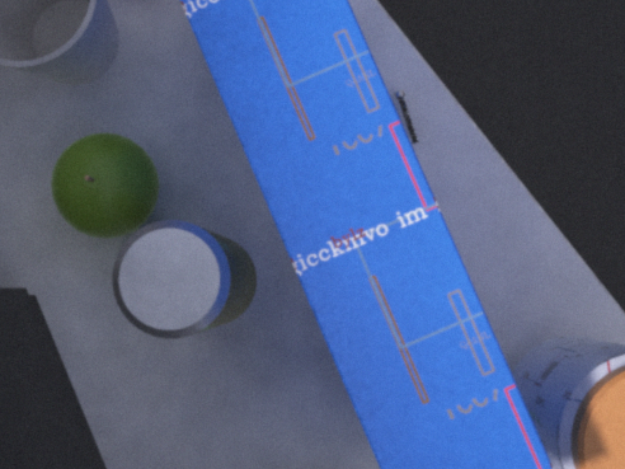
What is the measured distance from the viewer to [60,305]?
525 millimetres

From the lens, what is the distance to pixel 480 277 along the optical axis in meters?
0.52

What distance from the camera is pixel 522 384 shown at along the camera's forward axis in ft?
1.55

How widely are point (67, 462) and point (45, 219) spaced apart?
0.15 m

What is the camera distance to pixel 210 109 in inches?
20.81

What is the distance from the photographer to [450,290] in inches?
12.54

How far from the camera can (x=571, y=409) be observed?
38.2 cm

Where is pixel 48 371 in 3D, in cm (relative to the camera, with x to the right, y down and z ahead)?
(-14.8, 7.7, 49.4)

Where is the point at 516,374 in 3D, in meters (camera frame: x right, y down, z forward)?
(0.115, 0.079, 0.497)

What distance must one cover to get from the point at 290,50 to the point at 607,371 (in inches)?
7.64

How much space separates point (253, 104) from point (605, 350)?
0.21m

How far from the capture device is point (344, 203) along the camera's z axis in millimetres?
322

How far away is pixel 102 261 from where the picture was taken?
20.69 inches

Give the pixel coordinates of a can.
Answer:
(182, 280)

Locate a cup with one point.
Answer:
[32,9]
